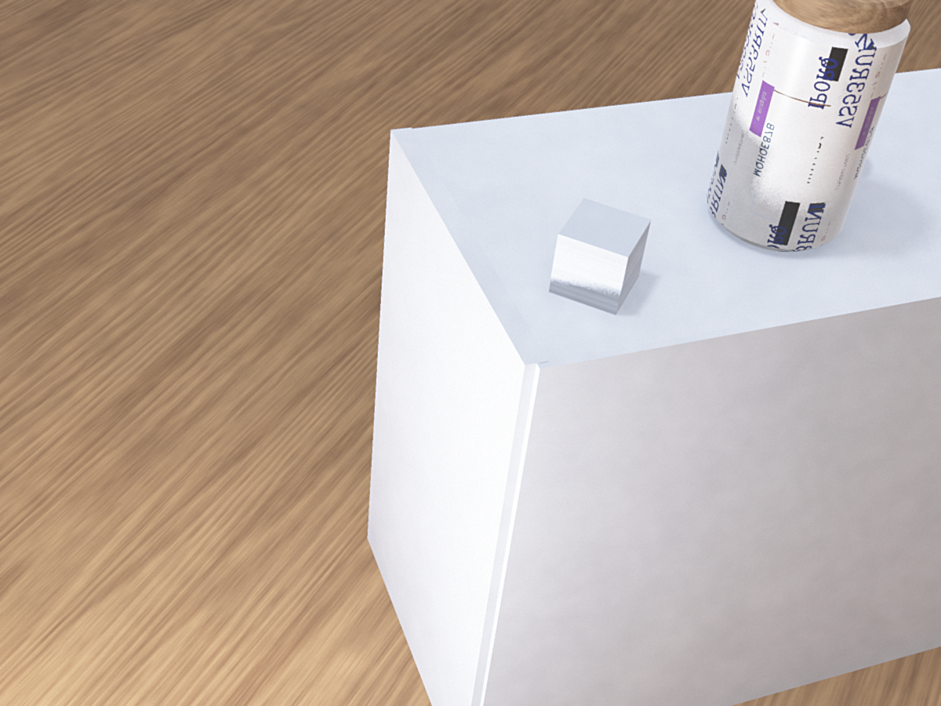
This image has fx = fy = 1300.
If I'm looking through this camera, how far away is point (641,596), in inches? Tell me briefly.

Roughly 28.9 in.

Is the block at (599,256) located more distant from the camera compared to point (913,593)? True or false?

false

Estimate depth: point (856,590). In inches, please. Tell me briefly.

It's 32.2 in away.

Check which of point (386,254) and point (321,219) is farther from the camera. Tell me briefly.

Farther: point (321,219)

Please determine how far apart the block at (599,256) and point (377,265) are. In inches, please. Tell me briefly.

About 23.8 in.

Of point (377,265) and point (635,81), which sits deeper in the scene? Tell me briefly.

Point (635,81) lies farther out.

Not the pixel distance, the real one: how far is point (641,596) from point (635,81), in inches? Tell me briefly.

They're about 34.5 in apart.

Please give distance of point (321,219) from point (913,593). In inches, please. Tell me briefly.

I get 25.2 in.

